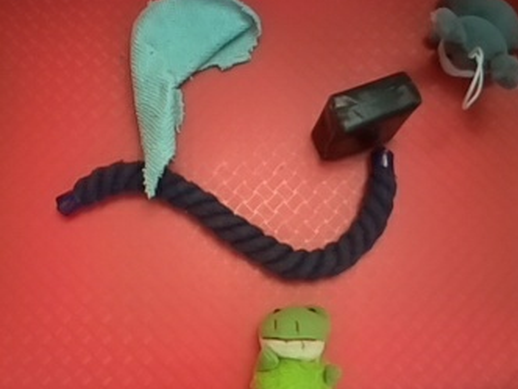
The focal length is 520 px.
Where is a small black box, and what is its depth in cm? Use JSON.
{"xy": [365, 114], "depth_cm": 27.0}
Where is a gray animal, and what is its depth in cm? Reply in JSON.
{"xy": [478, 39], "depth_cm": 28.0}
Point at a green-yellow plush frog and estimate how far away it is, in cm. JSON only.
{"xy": [294, 366], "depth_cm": 26.3}
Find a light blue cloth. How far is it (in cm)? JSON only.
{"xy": [181, 63], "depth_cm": 30.5}
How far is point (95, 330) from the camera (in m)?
0.291
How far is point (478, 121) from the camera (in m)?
0.314
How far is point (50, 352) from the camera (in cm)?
28.9
